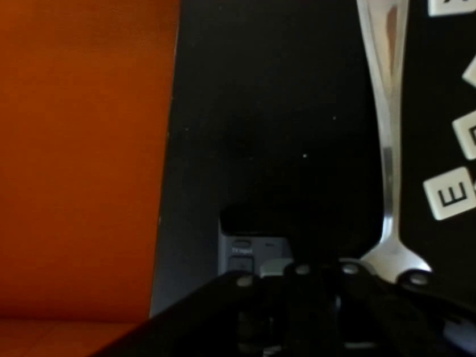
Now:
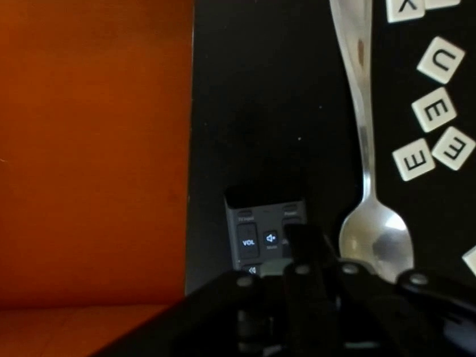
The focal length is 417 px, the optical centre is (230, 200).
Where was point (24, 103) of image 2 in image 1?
[21, 100]
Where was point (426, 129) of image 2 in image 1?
[469, 156]
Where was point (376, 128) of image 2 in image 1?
[405, 150]
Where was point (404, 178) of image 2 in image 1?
[437, 216]
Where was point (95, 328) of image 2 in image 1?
[75, 346]
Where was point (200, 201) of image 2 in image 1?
[175, 226]
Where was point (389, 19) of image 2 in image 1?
[431, 11]
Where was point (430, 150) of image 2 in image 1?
[473, 182]
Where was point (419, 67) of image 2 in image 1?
[465, 75]
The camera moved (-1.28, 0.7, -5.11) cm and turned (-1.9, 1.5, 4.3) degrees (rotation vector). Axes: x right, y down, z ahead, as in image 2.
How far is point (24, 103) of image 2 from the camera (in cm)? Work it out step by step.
In image 1: (21, 100)
Lens distortion: small
Corrected for the turn = (21, 100) rotated by (1.9, -1.5, -4.3) degrees = (-2, 101)
Disparity in x = -2 − 24 = -26 px
Pixels from centre = -2 − 230 = -232 px
Depth = (focal length × move right − pixels from centre × move ahead) ÷ disparity = (417 × (-1.28) − (-232) × (-5.11)) ÷ (-26) = (-533.76 − 1185.52) ÷ (-26) = -1719.28 ÷ (-26) = 66.1 cm
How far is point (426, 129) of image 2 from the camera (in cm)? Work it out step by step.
In image 1: (469, 156)
Lens distortion: small
Corrected for the turn = (469, 156) rotated by (1.9, -1.5, -4.3) degrees = (451, 125)
Disparity in x = 451 − 426 = 25 px
Pixels from centre = 451 − 230 = 221 px
Depth = (focal length × move right − pixels from centre × move ahead) ÷ disparity = (417 × (-1.28) − 221 × (-5.11)) ÷ 25 = (-533.76 − (-1129.31)) ÷ 25 = 595.55 ÷ 25 = 23.8 cm
